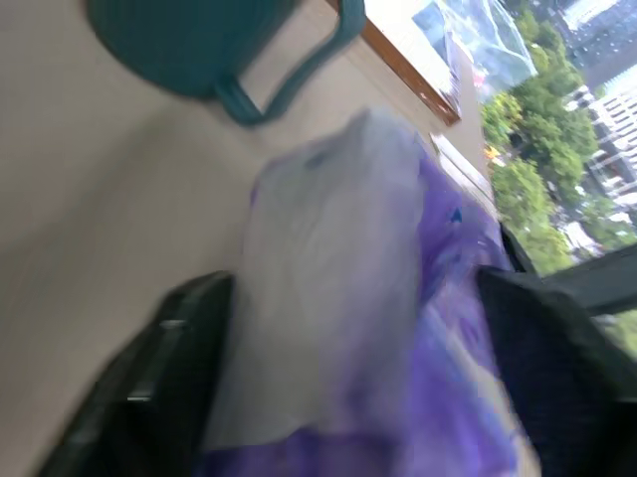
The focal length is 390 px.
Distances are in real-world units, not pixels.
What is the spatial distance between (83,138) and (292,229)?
0.278 ft

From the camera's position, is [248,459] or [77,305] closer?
[248,459]

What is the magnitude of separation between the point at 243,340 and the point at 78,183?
0.257 feet

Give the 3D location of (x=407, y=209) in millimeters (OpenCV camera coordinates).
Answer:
(21, -7, 88)

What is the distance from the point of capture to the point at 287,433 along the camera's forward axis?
0.073 metres

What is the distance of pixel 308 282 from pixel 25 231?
8.0 cm

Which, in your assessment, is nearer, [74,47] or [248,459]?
[248,459]

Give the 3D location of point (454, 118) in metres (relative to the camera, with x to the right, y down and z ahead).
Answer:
(0.146, -0.124, 0.404)

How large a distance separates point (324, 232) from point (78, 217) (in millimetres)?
77

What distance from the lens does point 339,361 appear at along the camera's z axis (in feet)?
0.244

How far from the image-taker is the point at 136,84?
15.4cm

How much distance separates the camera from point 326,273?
8.4 cm

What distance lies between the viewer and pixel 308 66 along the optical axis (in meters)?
0.166

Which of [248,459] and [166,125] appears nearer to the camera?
[248,459]

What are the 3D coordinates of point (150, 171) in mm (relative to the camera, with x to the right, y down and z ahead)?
(-58, -24, 139)

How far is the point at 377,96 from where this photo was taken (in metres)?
0.313

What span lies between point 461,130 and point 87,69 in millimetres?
372

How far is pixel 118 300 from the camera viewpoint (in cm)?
11.1

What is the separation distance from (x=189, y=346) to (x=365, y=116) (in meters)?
0.072

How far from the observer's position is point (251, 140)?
178 millimetres

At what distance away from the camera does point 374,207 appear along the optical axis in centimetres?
8.8

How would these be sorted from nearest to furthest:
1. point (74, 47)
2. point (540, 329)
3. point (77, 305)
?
1. point (540, 329)
2. point (77, 305)
3. point (74, 47)

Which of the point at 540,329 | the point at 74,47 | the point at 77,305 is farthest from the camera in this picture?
the point at 74,47
